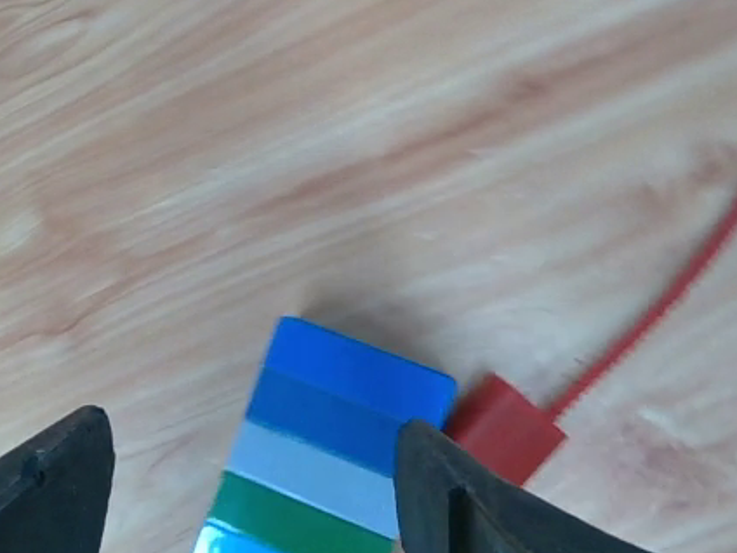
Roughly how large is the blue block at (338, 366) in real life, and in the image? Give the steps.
True size ≈ 6.4 cm
Endpoints: (271, 341), (450, 409)
Size in the image = √((450 - 271)² + (409 - 341)²) = 191 px
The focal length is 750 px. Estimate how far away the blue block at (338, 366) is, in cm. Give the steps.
Distance = focal length × true size / size in the image = 750 × 6.4 / 191 = 25.1 cm
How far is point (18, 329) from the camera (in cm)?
30.9
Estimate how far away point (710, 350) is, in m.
0.262
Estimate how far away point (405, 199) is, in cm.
28.1
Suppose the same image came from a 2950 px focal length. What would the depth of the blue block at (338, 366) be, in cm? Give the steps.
Distance = focal length × true size / size in the image = 2950 × 6.4 / 191 = 98.8 cm
